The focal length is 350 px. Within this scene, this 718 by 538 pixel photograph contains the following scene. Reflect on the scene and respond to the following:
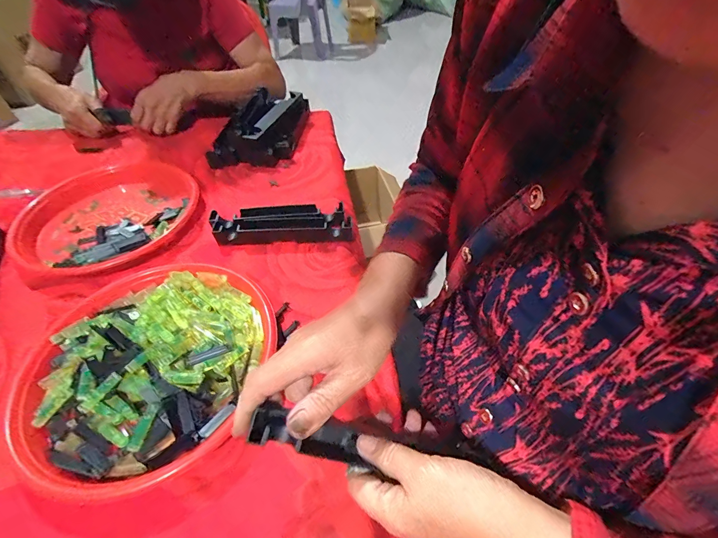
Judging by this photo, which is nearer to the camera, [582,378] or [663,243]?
[663,243]

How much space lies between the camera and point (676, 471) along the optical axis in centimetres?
15.0

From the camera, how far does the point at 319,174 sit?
62.7cm

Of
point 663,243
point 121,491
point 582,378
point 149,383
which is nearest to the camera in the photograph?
point 663,243

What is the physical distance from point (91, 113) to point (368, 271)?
2.183 feet

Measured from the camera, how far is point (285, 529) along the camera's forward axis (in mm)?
289

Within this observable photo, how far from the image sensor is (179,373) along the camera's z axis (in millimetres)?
351

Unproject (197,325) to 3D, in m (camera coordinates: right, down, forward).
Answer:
(-0.179, 0.063, 0.387)

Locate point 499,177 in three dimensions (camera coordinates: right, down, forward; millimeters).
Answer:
(84, -55, 209)

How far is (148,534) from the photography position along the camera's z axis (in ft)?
0.947

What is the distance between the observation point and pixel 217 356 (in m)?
0.363

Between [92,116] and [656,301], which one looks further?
[92,116]

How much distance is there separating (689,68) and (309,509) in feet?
1.193

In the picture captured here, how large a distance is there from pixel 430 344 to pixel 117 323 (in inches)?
13.83

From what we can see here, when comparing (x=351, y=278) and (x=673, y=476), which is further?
(x=351, y=278)

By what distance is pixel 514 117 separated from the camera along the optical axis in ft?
0.615

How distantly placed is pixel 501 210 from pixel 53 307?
0.527 metres

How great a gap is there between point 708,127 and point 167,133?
80.7 cm

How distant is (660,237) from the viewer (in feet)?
0.453

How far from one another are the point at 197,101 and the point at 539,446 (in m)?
0.830

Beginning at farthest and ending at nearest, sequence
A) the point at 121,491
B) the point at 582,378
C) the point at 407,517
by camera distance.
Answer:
the point at 121,491 > the point at 407,517 > the point at 582,378

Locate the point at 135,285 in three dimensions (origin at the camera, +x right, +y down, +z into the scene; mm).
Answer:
(-276, 20, 431)

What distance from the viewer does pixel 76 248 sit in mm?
501
